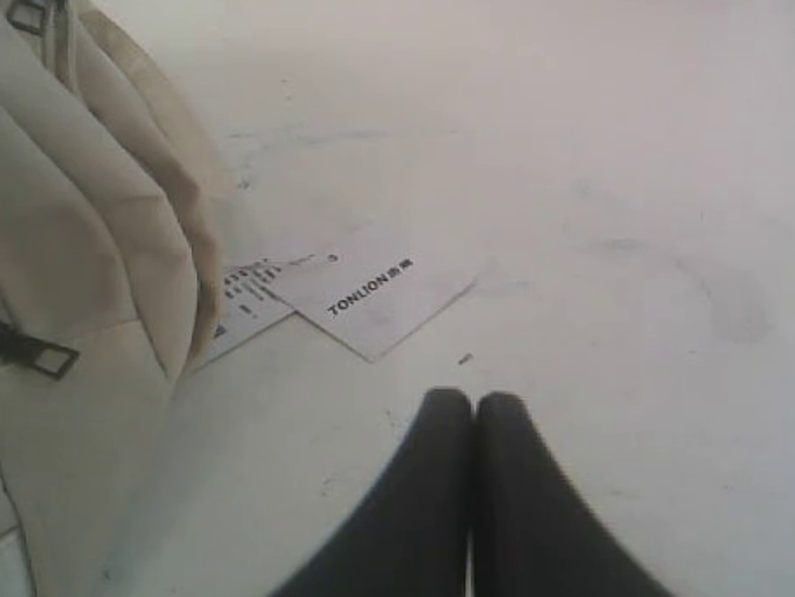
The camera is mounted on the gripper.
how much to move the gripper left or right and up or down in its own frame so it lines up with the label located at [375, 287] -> left: 4.1 centimetres, then down: 8.8 centimetres
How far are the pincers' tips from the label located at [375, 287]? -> approx. 26.9 centimetres
